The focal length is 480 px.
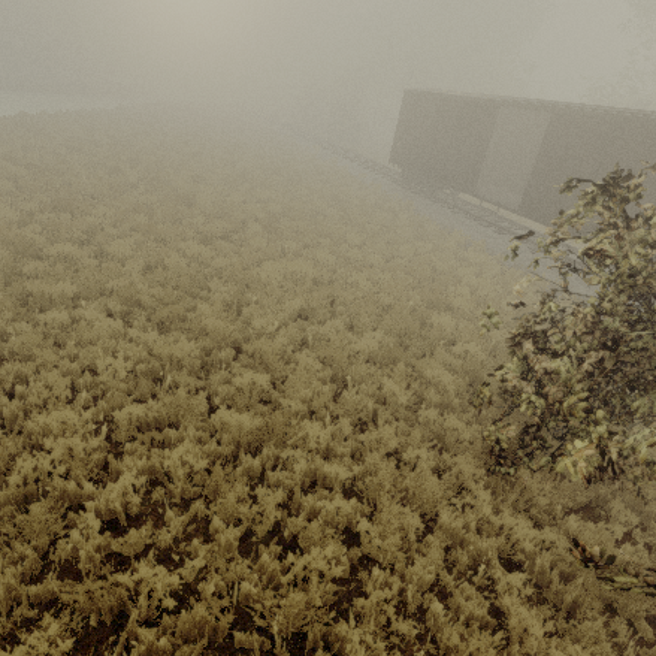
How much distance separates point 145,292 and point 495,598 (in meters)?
8.35

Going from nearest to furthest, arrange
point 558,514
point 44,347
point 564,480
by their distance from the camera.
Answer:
point 558,514
point 564,480
point 44,347

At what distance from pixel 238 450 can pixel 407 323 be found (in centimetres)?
502

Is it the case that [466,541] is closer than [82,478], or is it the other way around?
[82,478]

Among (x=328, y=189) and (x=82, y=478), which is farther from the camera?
(x=328, y=189)

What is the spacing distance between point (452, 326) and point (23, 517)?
9099mm

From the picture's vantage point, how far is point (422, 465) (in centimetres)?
681

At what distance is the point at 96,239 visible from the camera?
1237 cm

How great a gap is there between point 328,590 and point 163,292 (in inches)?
280

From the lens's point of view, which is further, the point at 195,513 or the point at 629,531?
the point at 629,531

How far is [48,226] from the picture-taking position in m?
12.3

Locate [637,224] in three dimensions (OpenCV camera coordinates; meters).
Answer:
(3.79, -1.27, 6.12)

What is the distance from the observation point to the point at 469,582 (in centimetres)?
568

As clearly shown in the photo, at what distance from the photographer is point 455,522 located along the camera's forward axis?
6.19 metres

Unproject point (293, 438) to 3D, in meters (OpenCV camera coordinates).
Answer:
(-0.50, 1.54, 6.67)

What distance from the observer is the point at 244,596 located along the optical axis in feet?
15.9

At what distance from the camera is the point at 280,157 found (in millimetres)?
30556

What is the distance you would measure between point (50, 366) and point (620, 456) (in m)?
8.30

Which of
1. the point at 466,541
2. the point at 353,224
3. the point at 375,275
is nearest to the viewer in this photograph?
the point at 466,541

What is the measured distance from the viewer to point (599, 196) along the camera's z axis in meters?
6.41

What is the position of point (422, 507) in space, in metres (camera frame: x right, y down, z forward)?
(1.24, 2.39, 6.45)
